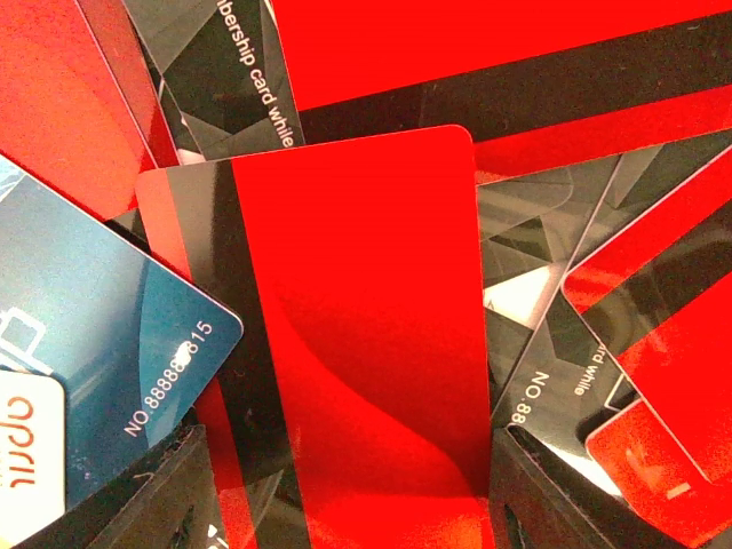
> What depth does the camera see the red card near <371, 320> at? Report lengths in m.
Maybe 0.083 m.
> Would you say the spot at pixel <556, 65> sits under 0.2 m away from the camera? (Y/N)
Y
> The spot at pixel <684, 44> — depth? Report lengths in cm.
7.8 cm, roughly.
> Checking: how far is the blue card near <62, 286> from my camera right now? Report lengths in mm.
Estimated at 80 mm.
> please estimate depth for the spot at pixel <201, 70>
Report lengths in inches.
Around 2.9 in.
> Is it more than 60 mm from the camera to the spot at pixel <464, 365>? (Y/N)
Y
